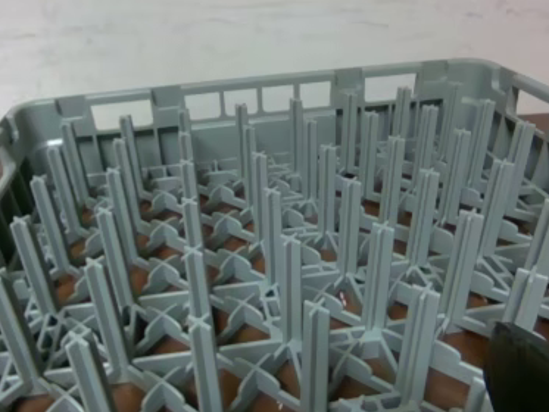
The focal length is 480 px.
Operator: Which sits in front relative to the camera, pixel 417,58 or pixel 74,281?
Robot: Pixel 74,281
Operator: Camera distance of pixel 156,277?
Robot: Around 35.1 cm
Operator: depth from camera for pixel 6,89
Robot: Around 55.7 cm
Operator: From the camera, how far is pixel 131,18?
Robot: Around 52.8 cm
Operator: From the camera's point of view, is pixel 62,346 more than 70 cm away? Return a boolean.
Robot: False
